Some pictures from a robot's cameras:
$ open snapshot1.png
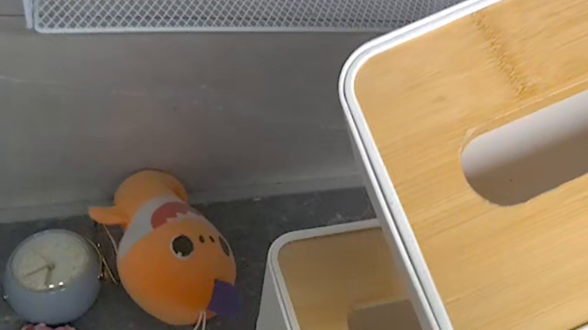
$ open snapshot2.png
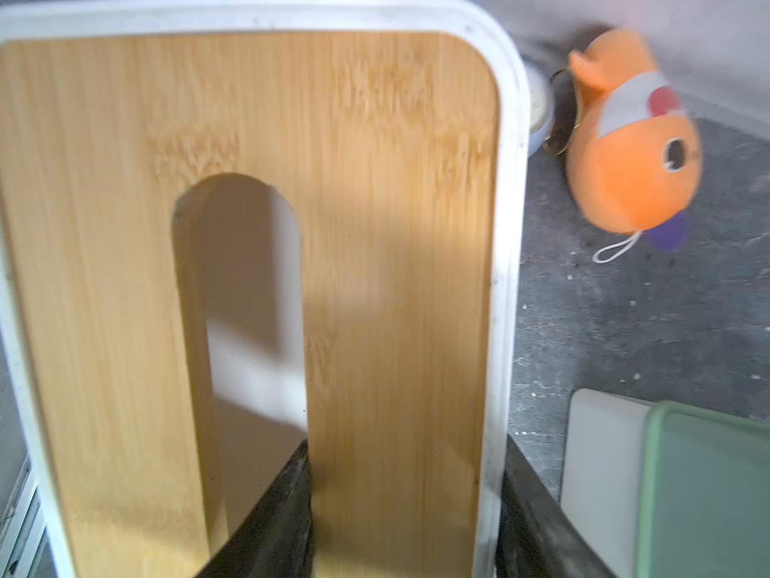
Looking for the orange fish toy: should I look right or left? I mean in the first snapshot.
left
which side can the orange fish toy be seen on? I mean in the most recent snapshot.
right
